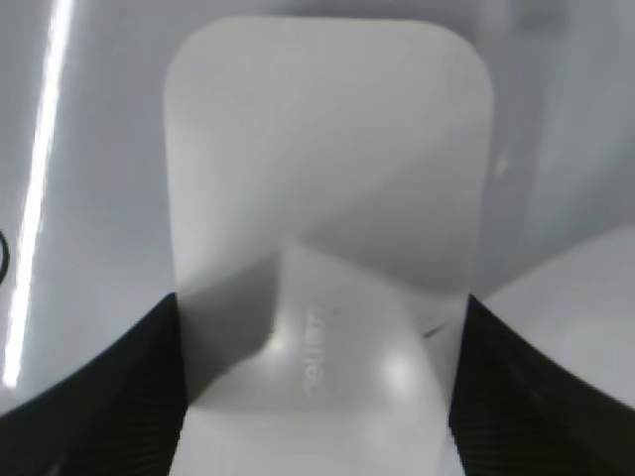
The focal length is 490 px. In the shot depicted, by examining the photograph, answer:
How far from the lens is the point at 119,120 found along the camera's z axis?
12.9 cm

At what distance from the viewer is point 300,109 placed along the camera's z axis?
0.295 ft

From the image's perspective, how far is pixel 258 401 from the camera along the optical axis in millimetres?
111

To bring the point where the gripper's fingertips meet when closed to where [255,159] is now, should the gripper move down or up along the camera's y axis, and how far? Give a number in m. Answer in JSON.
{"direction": "up", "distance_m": 0.037}

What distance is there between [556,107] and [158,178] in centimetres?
10.2

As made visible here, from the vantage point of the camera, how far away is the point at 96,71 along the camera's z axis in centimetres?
12.5

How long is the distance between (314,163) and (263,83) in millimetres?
17

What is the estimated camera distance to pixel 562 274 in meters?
0.129

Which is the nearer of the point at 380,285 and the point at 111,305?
the point at 380,285

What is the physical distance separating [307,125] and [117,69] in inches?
2.47

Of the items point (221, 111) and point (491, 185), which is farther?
point (491, 185)

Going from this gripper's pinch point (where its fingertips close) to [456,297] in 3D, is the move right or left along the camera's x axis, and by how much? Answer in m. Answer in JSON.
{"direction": "right", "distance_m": 0.029}

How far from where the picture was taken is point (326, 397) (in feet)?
0.358

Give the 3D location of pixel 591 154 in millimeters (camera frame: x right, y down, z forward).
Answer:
(65, -16, 117)

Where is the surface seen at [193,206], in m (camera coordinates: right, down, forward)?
(-0.025, -0.003, 0.096)

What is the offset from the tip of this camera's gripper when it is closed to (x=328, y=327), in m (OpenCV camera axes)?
(0.003, -0.003, -0.019)

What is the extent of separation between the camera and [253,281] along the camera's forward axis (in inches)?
3.91

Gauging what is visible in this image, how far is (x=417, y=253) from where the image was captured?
96mm

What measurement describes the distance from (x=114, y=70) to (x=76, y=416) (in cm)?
8.8

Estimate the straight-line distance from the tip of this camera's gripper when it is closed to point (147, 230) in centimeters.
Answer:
5.7

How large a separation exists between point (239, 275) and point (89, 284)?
2.99 inches

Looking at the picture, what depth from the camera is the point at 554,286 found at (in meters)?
0.131

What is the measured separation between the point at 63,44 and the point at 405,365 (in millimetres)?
113

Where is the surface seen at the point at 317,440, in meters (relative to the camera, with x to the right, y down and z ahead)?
(-0.001, 0.052, 0.115)

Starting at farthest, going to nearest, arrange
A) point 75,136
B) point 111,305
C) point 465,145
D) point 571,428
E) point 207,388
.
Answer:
1. point 111,305
2. point 75,136
3. point 207,388
4. point 465,145
5. point 571,428

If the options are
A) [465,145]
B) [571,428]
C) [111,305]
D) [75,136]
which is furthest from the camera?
[111,305]

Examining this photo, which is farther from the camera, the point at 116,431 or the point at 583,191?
the point at 583,191
